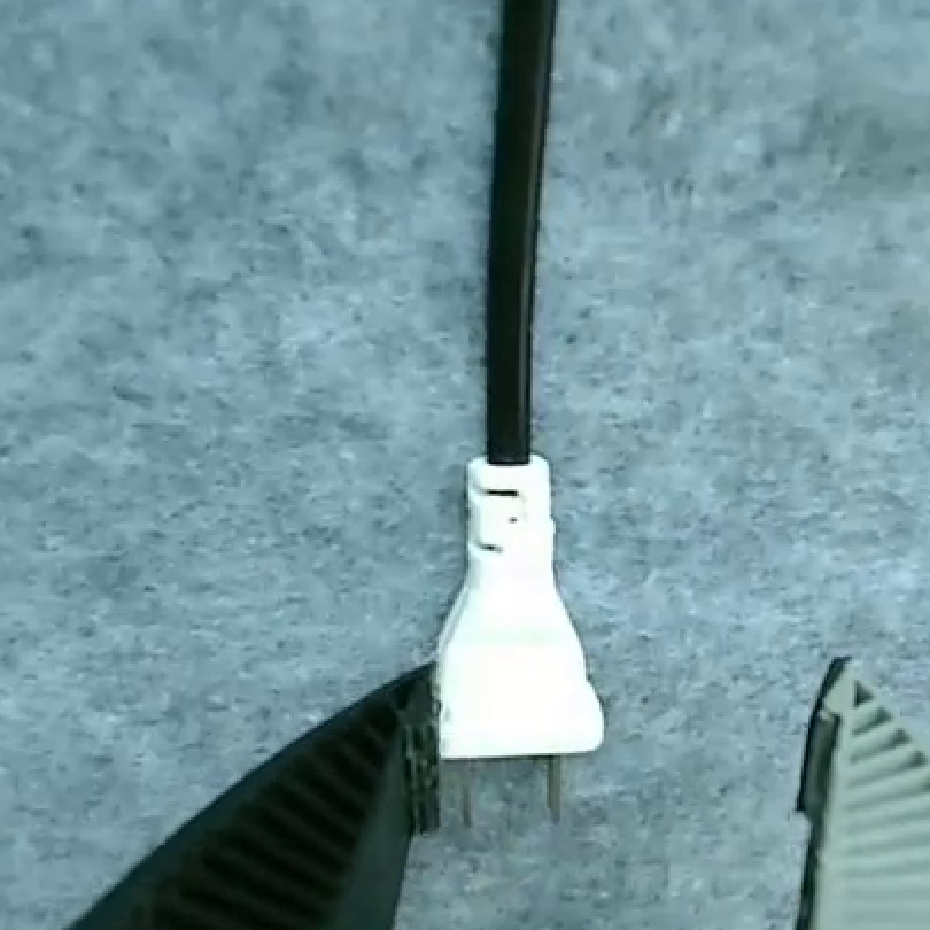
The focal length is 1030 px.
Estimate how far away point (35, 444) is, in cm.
12.1
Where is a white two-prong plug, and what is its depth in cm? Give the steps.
Position in the image: (517, 655)
Opposite edges: (509, 466), (522, 757)
Size in pixels = sqrt((522 - 509)^2 + (757 - 466)^2) = 291 px
Actual size ≈ 3.8 cm
Depth = focal length * actual size / size in pixels = 1030 * 3.8 / 291 = 13.5 cm
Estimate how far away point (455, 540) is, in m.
0.133
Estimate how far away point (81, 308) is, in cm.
11.3
